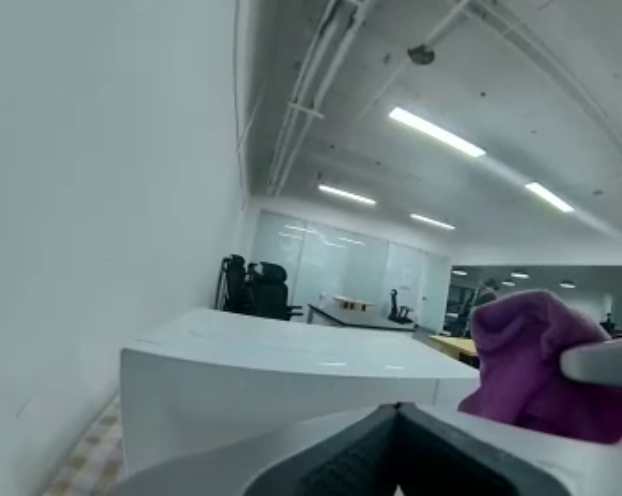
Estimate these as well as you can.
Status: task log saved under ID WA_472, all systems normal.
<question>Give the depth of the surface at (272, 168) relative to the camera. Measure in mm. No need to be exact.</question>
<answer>4559 millimeters.</answer>
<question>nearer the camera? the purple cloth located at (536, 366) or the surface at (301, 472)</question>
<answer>The surface at (301, 472).</answer>
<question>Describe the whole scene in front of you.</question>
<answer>A purple cloth is held up at the right, near a white box-like object with a smooth top. Part of a brown and white checked surface shows at the lower left beside a plain white wall. Behind are black office chairs, tables and glass panels, under a ceiling with long lights and exposed pipes.</answer>
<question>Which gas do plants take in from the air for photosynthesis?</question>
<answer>Carbon dioxide</answer>
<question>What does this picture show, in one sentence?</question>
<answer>A gripper's-eye view of a purple cloth beside a white box-like object, with an office-like room in the background.</answer>
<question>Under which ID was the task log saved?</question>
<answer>WA_472</answer>
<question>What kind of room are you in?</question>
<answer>An office-like room</answer>
